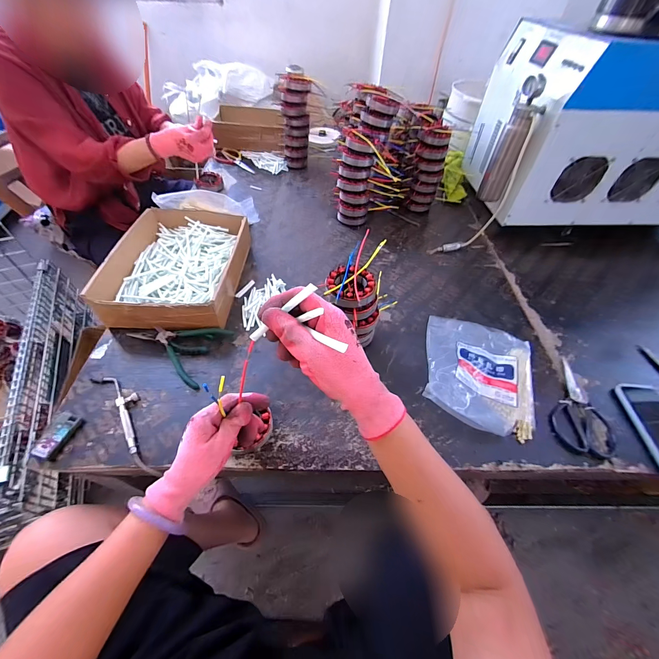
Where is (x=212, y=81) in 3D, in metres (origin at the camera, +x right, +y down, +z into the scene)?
(-0.503, -1.062, 1.286)

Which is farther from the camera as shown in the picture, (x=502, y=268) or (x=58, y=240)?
(x=58, y=240)

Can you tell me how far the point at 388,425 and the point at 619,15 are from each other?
951 millimetres

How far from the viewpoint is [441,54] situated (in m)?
1.232

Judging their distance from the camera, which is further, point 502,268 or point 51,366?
point 51,366

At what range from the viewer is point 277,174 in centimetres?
106.5

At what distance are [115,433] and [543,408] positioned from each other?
72.5 cm

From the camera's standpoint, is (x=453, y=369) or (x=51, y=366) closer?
(x=453, y=369)

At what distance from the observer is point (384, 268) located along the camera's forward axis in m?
0.771

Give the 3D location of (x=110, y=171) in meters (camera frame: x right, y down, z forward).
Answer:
(-0.543, -0.393, 0.746)

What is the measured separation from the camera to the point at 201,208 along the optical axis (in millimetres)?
738

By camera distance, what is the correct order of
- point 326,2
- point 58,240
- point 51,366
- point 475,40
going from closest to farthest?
point 51,366
point 58,240
point 475,40
point 326,2

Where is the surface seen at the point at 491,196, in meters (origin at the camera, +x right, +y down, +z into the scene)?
(0.441, -0.361, 0.817)

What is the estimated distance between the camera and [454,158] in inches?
42.17

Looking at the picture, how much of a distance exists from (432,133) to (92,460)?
1.006 meters

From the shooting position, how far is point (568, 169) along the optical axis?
73.4 cm

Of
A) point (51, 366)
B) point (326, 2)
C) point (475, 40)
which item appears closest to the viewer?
point (51, 366)

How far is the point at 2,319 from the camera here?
1041 millimetres

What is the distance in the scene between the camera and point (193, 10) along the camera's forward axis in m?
1.399

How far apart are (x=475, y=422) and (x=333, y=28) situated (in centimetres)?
190.7

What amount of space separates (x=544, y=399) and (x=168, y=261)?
83.6cm

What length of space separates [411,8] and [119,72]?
101.2 centimetres

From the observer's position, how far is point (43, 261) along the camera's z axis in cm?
97.9
